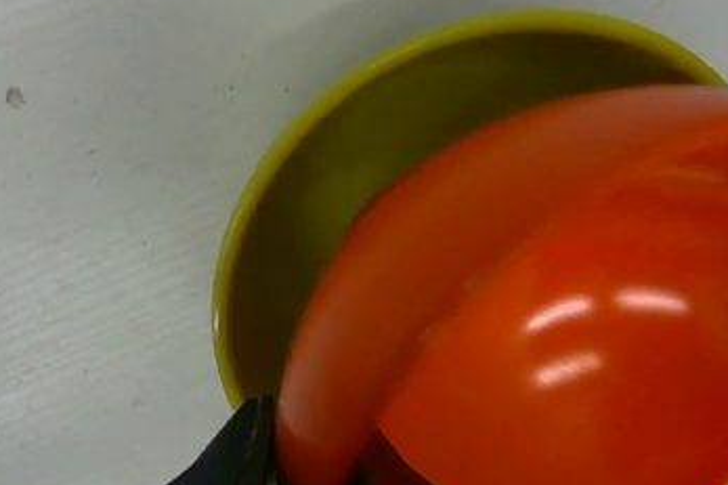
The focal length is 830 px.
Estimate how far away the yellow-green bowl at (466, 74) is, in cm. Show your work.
True span: about 10.4 cm
Opposite edges: (215, 300), (622, 21)
Apparent span = sqrt((622 - 215)^2 + (300 - 21)^2) = 493 px
Distance = focal length * true span / apparent span = 830 * 10.4 / 493 = 17.5 cm
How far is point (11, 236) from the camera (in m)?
0.20
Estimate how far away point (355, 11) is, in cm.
18.4
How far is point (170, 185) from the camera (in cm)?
19.7
